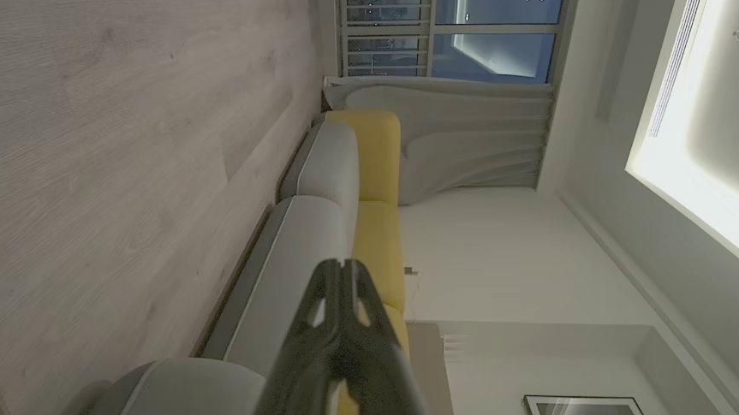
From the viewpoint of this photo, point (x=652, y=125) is 10 ft away.
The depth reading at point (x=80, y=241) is 2 ft.
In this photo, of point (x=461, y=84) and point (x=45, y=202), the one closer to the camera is point (x=45, y=202).
